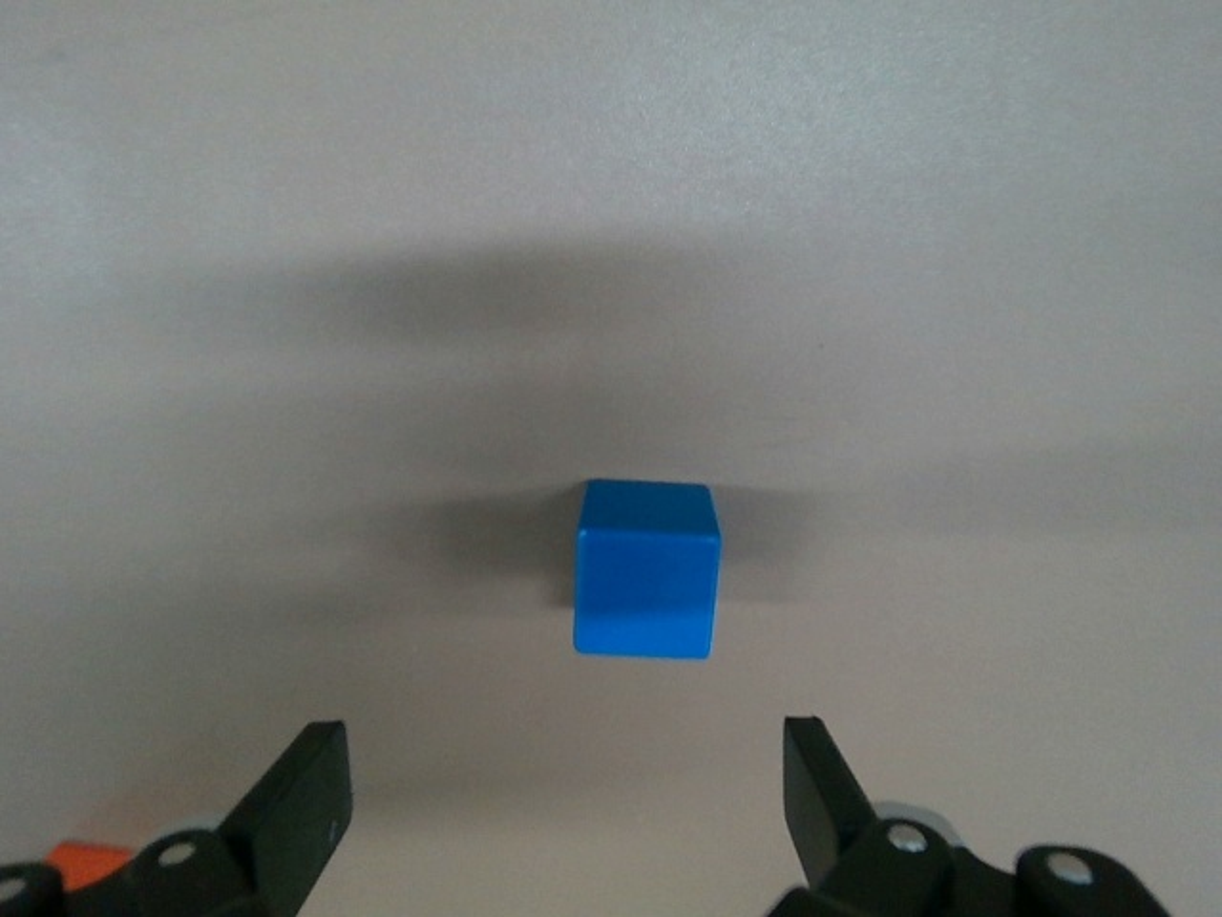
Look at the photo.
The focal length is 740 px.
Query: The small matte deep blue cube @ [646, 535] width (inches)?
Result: 1.9 in
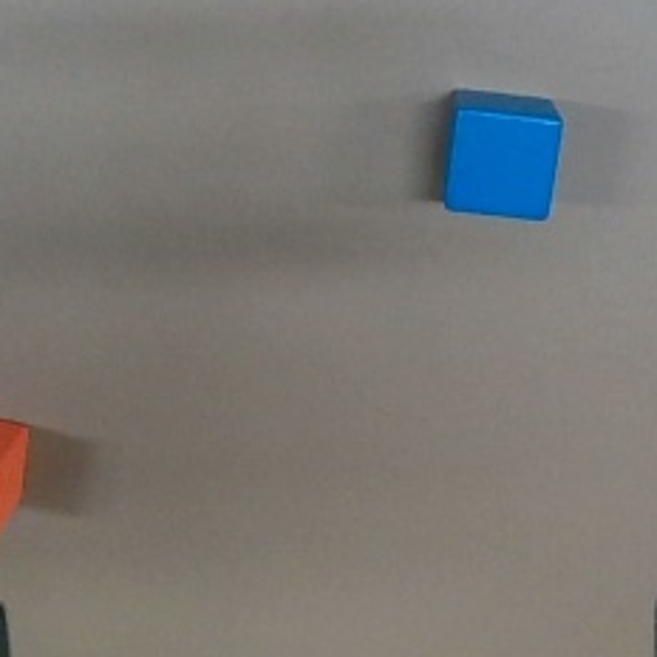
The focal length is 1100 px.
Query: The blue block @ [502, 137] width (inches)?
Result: 1.9 in
